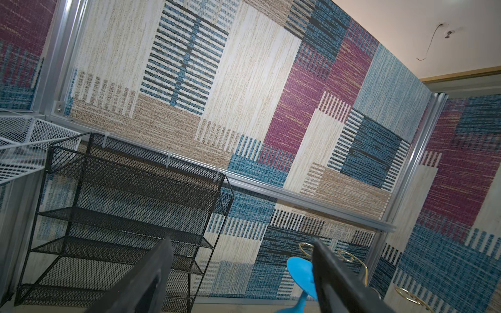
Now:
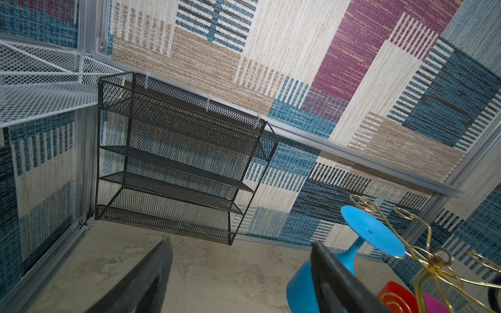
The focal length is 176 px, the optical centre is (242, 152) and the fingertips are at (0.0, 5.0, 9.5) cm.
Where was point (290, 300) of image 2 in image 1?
out of view
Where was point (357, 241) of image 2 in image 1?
[303, 293]
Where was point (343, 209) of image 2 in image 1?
[290, 260]
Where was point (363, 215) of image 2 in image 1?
[306, 265]
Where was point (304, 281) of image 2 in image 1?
out of view
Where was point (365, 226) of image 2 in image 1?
[308, 276]
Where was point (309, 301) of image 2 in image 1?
out of view
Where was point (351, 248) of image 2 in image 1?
[300, 300]
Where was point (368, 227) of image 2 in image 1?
[310, 277]
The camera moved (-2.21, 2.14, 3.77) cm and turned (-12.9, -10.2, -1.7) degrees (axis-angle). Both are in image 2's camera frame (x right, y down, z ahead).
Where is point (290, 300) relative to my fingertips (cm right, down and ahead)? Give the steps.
In image 1: out of view, so can't triangulate
Depth by eye ≈ 26.6 cm
Right of the camera ≈ 7.2 cm
Down from the camera ≈ 21.1 cm
Offset = (right, down, depth) − fingertips = (7.2, 21.1, 26.6) − (0.0, 5.0, 9.5) = (7.2, 16.1, 17.1) cm
Between the fingers? no
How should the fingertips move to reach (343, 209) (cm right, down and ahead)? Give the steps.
In image 1: (290, 260)
Lens distortion: small
With the camera's turn undone = (290, 260) rotated by (12.9, 10.2, 1.7) degrees = (316, 218)
Parallax in x = 316 − 343 = -27 px
Pixels from centre = 316 − 242 = 74 px
Depth = (focal length × move right − pixels from centre × move ahead) ÷ parallax = (176 × (-2.21) − 74 × 3.77) ÷ (-27) = (-388.96 − 278.98) ÷ (-27) = -667.94 ÷ (-27) = 24.7 cm
Right of the camera ≈ 14.2 cm
Down from the camera ≈ 7.5 cm
Offset = (right, down, depth) − fingertips = (14.2, 7.5, 24.7) − (0.0, 5.0, 9.5) = (14.2, 2.5, 15.2) cm
Between the fingers? no
